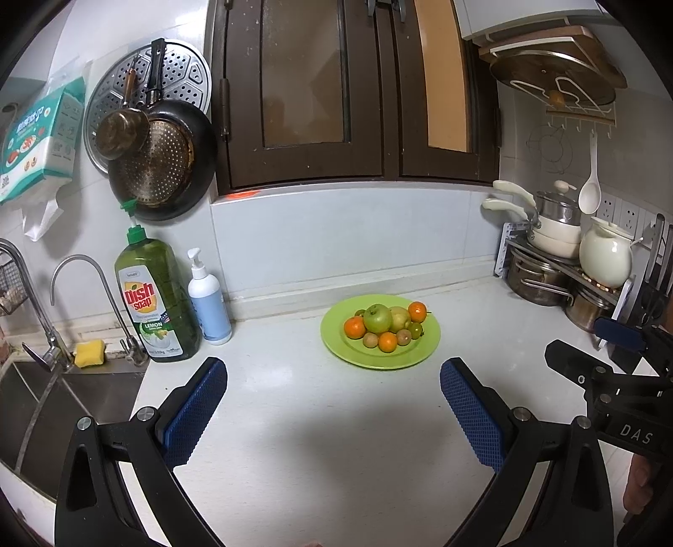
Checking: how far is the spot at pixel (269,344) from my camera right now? ~46.6 centimeters
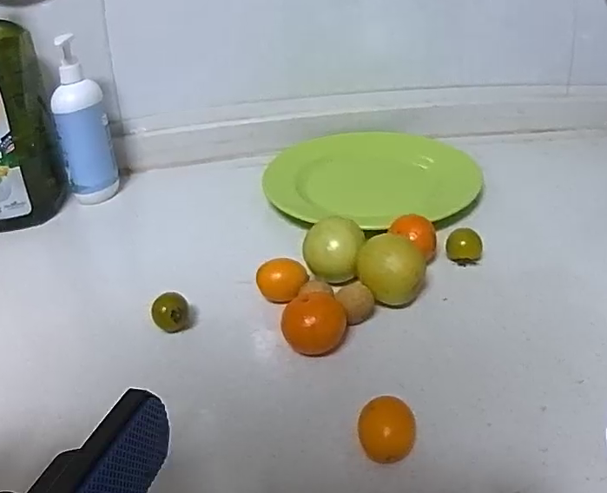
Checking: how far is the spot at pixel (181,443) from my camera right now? ~30.0 centimeters
